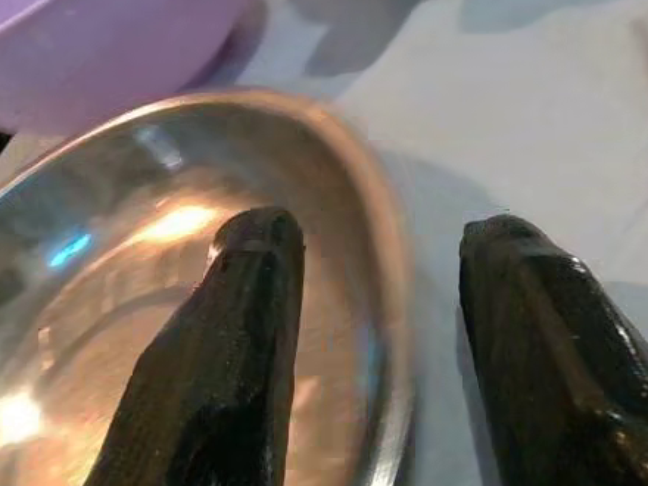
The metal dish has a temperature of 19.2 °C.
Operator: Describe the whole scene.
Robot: Two dark gripper fingers reach in from the bottom of the view, one over a shiny round metal dish and the other past its rim. The dish sits on a pale surface and reflects bright lights. Part of a purple object is visible in the upper left corner.
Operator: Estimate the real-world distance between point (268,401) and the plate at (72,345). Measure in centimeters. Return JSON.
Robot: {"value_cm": 12.8}
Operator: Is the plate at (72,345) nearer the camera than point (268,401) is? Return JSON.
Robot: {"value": false}
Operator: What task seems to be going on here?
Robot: The gripper seems to be about to grasp the rim of the metal dish.
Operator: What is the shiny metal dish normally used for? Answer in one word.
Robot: Serving
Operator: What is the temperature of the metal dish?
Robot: 19.2 °C
